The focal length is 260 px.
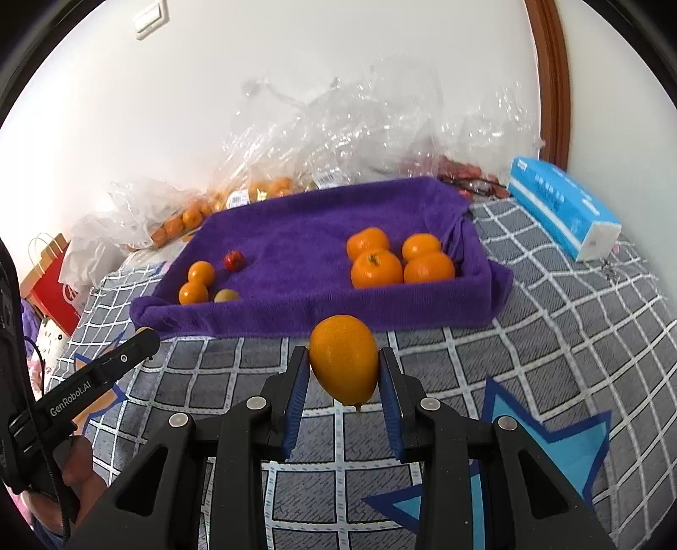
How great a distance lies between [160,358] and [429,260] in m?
0.267

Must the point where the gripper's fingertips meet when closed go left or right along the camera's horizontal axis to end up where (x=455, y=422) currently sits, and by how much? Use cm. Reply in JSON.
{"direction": "right", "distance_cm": 3.3}

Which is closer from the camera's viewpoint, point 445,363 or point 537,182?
point 445,363

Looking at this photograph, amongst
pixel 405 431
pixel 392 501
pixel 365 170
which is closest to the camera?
pixel 405 431

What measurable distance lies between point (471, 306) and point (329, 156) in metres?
0.286

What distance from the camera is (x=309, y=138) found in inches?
14.44

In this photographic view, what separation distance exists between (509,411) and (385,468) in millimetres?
85

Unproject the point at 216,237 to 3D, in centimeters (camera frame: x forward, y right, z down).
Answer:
(33.4, -18.0, -7.3)

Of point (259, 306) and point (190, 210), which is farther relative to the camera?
point (190, 210)

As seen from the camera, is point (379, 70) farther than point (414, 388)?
Yes

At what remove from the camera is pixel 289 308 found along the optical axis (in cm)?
19.2

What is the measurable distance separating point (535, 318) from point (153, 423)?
1.062 ft

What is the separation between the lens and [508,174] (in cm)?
36.0

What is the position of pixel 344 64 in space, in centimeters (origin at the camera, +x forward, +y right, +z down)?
(33.3, 0.2, -39.6)

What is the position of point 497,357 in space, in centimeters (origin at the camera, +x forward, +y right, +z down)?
(15.6, 10.8, 4.8)

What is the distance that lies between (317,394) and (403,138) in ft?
1.033

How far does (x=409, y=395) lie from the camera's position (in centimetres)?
8.1

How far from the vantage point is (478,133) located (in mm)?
343

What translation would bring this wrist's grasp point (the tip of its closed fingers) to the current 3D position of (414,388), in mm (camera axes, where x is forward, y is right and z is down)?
(-43, 24, -1)

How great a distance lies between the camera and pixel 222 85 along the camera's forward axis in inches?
13.38

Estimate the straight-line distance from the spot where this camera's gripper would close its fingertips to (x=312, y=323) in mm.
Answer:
74

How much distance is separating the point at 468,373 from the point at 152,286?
403 millimetres

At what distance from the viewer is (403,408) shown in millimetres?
74

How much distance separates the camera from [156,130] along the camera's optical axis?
374 mm

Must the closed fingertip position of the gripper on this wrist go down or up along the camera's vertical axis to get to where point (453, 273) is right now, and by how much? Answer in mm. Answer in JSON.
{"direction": "up", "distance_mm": 48}

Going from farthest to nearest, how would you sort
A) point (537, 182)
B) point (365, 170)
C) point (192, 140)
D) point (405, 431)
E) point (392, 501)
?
1. point (192, 140)
2. point (365, 170)
3. point (537, 182)
4. point (392, 501)
5. point (405, 431)

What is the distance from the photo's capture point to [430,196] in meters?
0.295
